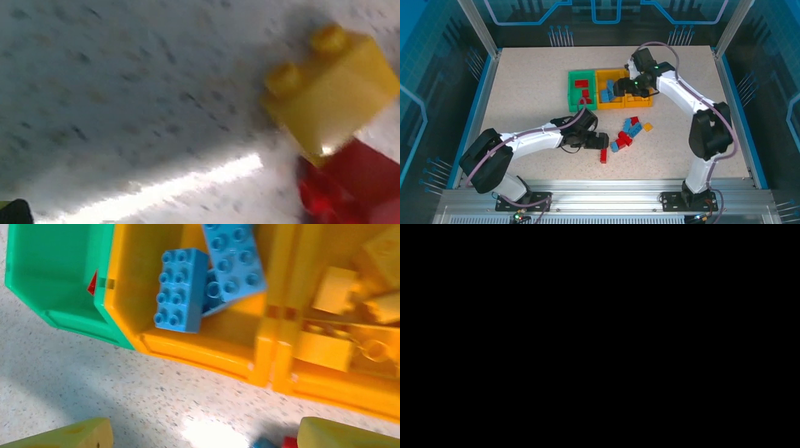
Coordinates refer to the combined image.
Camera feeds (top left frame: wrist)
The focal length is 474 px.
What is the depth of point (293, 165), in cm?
13.5
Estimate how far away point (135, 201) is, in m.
0.12
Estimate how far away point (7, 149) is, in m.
0.11
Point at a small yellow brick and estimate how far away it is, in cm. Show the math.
Location: (332, 88)
Opposite edges: (284, 128), (377, 47)
Span in the image = √((377 − 284)² + (128 − 47)²) = 123 px
Actual span ≈ 3.2 cm
Distance from the camera = focal length × actual span / span in the image = 474 × 3.2 / 123 = 12.3 cm
